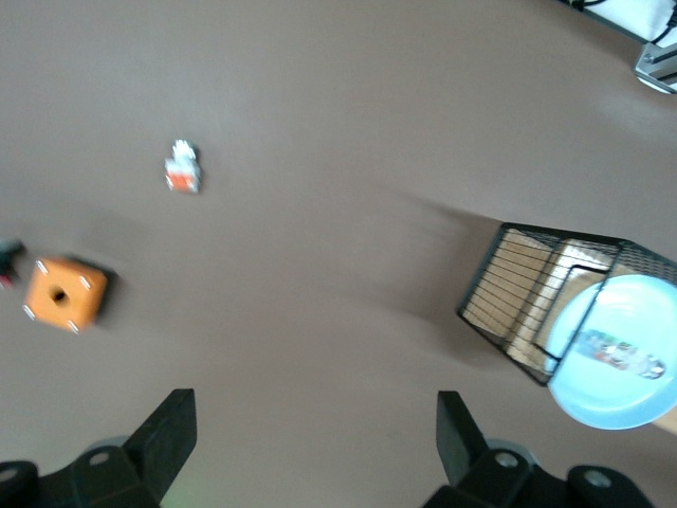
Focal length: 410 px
Pixel (514, 79) — depth in metres?
0.581 m
Measure pixel (191, 277) to pixel (347, 479), straight line. I need it in metres.
0.409 m
Estimate how far from the lens pixel (567, 109) is. I need it in metres.
0.591 m
At what distance from the camera does pixel (568, 489) appear in metres?
0.097 m
Checking: how far is pixel (191, 277) from my camera right now in metres?
0.605 m
is pixel (347, 479) further away than 0.3 m from cam
Answer yes or no.
yes
